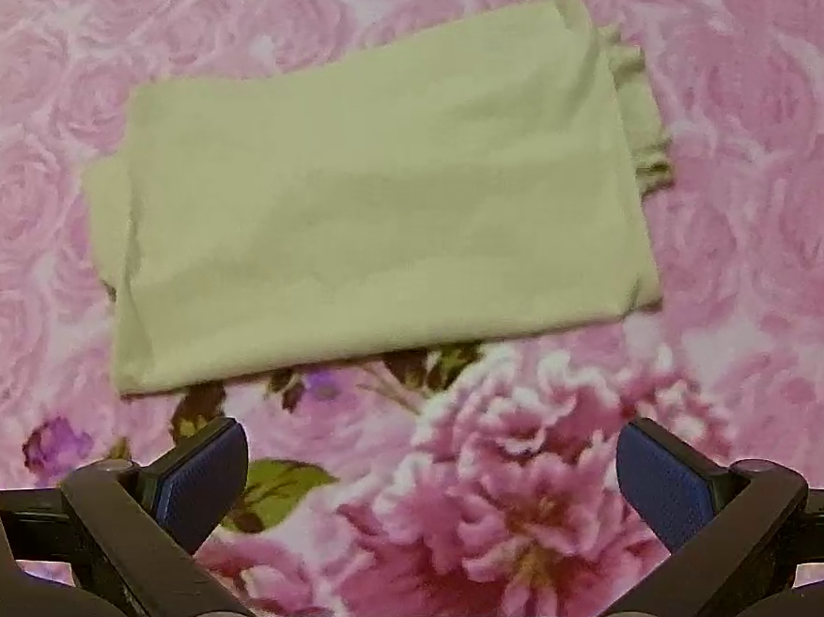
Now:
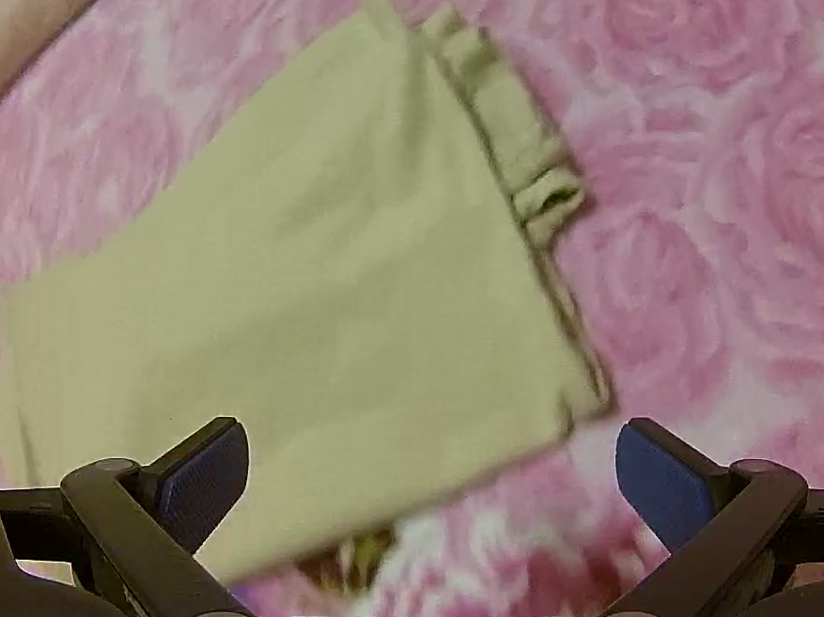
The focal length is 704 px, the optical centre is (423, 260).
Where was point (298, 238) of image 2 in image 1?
[468, 127]
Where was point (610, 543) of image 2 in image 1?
[638, 394]
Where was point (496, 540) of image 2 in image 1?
[557, 372]
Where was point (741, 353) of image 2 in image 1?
[745, 302]
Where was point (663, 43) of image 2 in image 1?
[740, 109]
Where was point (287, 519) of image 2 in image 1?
[391, 322]
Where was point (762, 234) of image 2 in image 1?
[773, 238]
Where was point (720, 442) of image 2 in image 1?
[721, 349]
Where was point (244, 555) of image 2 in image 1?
[339, 343]
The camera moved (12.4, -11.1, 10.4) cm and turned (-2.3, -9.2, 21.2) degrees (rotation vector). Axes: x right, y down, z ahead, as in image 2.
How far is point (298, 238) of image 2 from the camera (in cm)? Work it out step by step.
Same point in image 1: (468, 127)
Lens distortion: small
With the camera's turn undone = (468, 127) rotated by (2.3, 9.2, -21.2) degrees = (523, 67)
Parallax in x = 523 − 298 = 225 px
Pixels from centre = 523 − 423 = 100 px
Depth = (focal length × move right − pixels from centre × move ahead) / parallax = (704 × 12.4 − 100 × 10.4) / 225 = (8729.6 − 1040) / 225 = 7689.6 / 225 = 34.2 cm
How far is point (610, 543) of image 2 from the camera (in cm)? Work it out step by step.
Same point in image 1: (638, 394)
Lens distortion: too large to triangulate
Depth ≈ 25.6 cm
